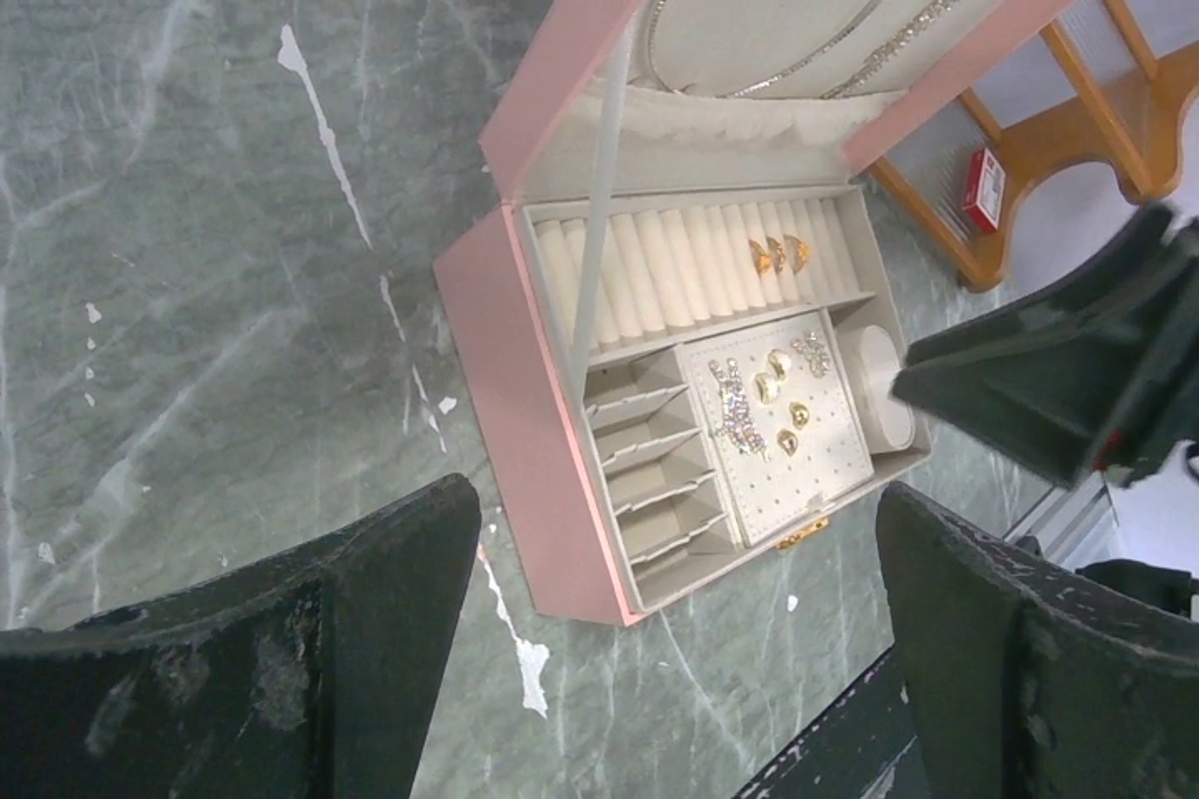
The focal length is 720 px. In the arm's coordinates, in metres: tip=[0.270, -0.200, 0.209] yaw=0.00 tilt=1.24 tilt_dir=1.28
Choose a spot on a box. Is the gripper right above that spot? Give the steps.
Box: at (610, 150)
Where the gripper would land: (378, 533)
Error right in the image ≈ 0.014 m
Error up in the image ≈ 0.113 m
Image right, in the arm's axes = (cos(yaw), sin(yaw)) = (cos(0.00), sin(0.00)) = (1.000, 0.000)
Image up, in the arm's axes = (-sin(yaw), cos(yaw)) = (0.000, 1.000)
Move = error right × image right + error up × image up = 0.014 × (1.000, 0.000) + 0.113 × (0.000, 1.000) = (0.014, 0.113) m
Target = tip + move = (0.270, -0.200) + (0.014, 0.113) = (0.284, -0.087) m
Length of the move = √(0.014² + 0.113²) = 0.114 m
Lined up (within 0.02 m)? 0.114 ≥ 0.02, so no
